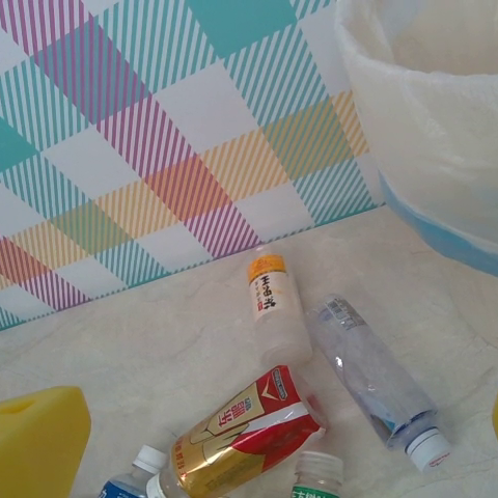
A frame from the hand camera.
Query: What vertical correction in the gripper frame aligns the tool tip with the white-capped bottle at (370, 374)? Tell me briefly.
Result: It's 18.9cm down in the gripper's frame.
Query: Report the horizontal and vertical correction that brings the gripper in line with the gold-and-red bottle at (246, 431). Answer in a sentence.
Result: Lining the jaws up with the gold-and-red bottle at (246, 431) requires a translation of 3.5cm to the left and 23.2cm down.
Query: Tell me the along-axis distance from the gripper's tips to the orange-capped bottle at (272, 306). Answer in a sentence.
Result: Only counting the approach direction, the orange-capped bottle at (272, 306) is forward of the fingertip plane by 30.6cm.
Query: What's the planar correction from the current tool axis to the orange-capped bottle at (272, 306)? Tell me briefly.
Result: Move the gripper 1.4cm to the left and 18.0cm down.
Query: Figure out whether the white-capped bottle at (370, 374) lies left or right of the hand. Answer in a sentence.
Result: From the hand's current position, the white-capped bottle at (370, 374) is to the right.
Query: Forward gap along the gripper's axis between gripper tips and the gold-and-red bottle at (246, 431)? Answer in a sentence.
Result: The forward offset of the gold-and-red bottle at (246, 431) from the gripper's fingertips along the gripper's pointing direction is 18.6cm.
